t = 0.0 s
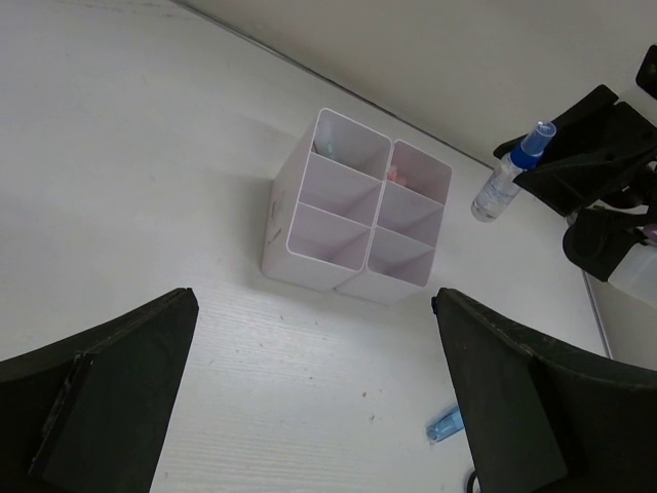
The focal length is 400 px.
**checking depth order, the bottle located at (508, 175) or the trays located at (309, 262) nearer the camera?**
the bottle

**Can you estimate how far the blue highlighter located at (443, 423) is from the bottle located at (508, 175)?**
~310 millimetres

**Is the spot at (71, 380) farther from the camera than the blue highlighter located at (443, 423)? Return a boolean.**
false

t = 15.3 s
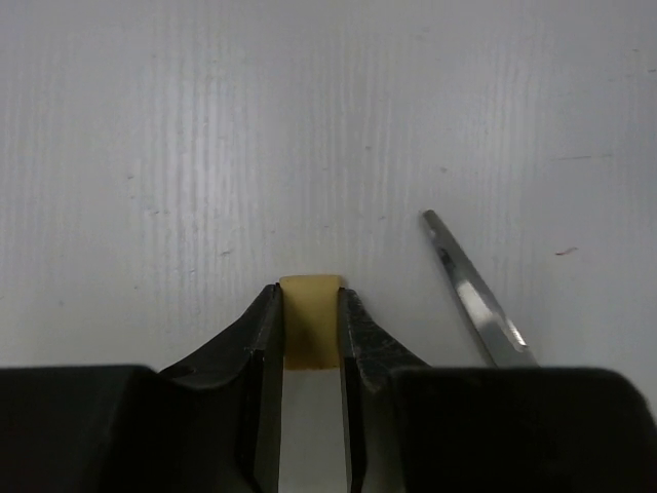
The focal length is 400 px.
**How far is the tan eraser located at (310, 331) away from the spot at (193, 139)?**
~84 millimetres

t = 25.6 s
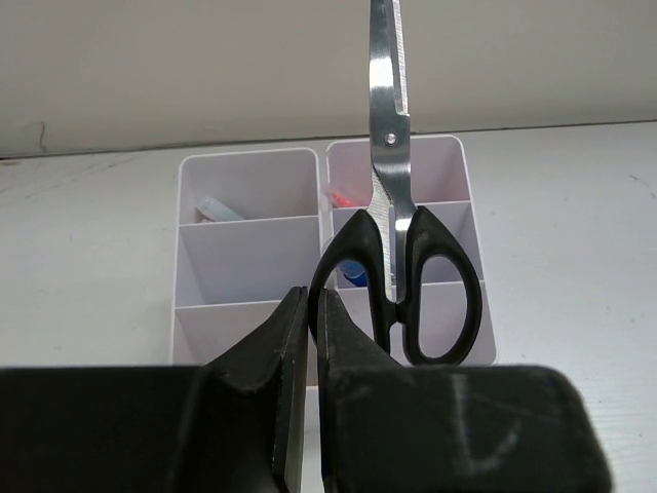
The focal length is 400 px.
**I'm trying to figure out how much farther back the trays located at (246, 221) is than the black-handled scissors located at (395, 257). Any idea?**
~119 millimetres

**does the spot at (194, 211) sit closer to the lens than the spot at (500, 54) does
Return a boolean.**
true

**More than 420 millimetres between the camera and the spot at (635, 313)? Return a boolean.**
false

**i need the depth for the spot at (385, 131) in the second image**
~151 millimetres

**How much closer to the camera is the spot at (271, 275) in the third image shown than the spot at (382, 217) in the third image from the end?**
218 millimetres

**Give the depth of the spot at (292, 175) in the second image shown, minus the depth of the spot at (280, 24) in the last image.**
-302 millimetres

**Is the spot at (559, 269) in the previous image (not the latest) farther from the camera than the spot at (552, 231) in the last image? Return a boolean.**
false

